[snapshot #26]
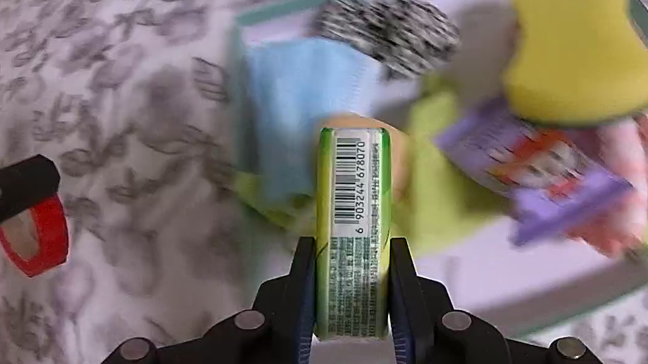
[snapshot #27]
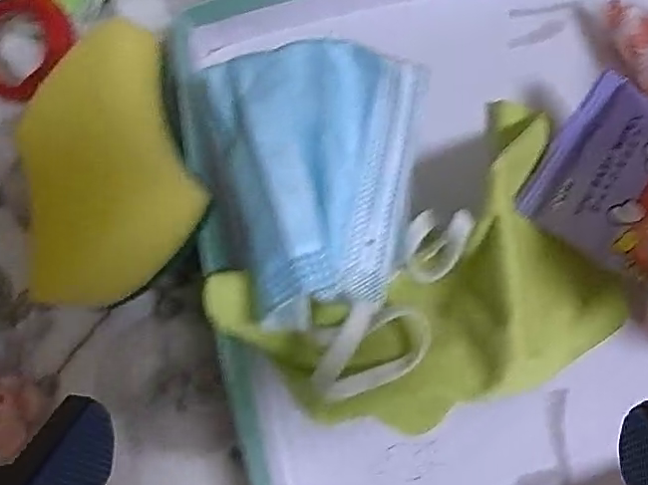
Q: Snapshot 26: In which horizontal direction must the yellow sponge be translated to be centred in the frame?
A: left
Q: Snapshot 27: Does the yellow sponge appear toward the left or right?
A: left
